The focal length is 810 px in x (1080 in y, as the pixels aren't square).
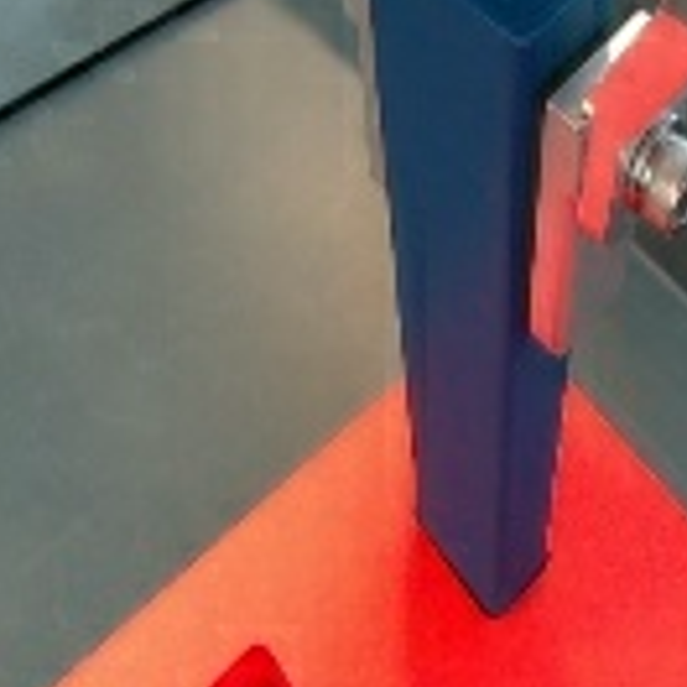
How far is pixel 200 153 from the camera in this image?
381mm

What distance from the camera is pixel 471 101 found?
12.2 cm

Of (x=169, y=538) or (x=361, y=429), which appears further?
(x=169, y=538)

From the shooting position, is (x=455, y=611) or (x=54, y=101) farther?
(x=54, y=101)

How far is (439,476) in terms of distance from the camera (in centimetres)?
20.1

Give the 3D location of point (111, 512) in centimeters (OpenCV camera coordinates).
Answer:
(-8.1, 4.5, 29.8)

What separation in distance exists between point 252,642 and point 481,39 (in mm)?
146

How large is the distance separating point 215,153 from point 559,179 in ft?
0.916

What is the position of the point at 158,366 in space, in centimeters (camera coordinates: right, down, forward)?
(-7.0, 0.7, 32.7)

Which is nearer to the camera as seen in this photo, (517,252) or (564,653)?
(517,252)

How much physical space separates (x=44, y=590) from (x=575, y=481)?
0.588 ft

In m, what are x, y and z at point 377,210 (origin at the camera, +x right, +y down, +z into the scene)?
(0.016, -0.043, 0.358)

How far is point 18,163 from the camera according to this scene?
0.386 metres

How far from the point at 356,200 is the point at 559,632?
7.49 inches

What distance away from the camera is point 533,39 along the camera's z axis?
10.9 cm

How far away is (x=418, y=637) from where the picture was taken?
21.5 centimetres

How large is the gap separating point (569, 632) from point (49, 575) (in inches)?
6.99

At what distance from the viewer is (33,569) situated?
0.952 feet

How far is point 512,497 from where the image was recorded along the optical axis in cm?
18.4

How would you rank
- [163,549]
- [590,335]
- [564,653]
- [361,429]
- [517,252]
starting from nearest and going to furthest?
[517,252], [564,653], [361,429], [163,549], [590,335]

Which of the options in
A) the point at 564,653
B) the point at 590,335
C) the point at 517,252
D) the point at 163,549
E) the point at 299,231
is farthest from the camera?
the point at 299,231

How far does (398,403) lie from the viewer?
0.823ft
